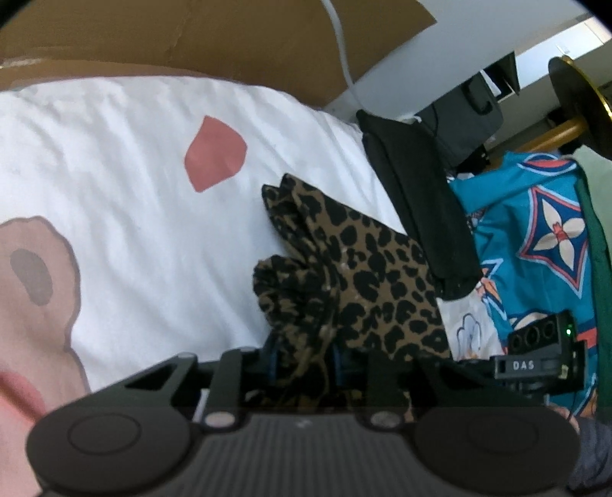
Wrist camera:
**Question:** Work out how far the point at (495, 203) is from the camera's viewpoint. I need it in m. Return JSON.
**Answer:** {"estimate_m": 0.465}

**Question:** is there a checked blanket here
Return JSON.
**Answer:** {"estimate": false}

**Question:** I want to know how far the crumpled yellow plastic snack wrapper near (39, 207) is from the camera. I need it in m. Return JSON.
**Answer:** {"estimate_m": null}

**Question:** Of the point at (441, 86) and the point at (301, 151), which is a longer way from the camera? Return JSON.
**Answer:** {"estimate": "point at (441, 86)"}

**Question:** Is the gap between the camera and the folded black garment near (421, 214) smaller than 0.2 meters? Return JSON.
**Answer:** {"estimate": false}

